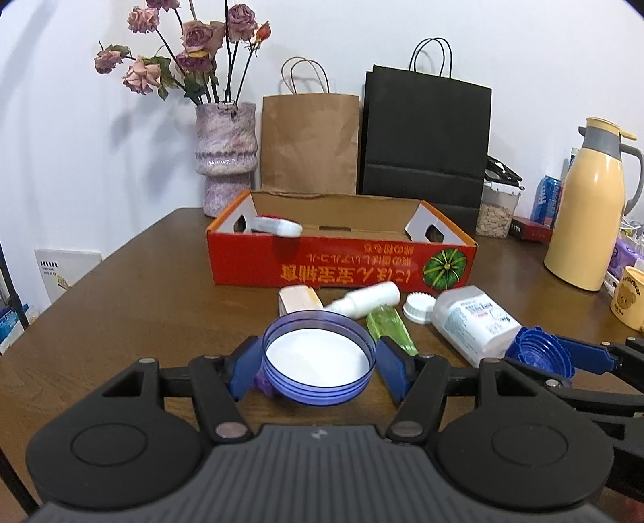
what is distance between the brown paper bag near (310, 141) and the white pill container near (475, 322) Around 0.467 m, point to point.
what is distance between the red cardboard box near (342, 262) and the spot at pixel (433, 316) Around 0.117 m, point to point.
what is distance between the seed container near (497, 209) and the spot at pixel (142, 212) Around 0.881 m, point to point.
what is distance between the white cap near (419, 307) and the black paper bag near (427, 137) Around 0.364 m, point to point.
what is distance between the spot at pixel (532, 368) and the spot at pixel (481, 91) Around 0.555 m, point to point.
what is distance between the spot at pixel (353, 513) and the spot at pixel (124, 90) Around 0.886 m, point to point.
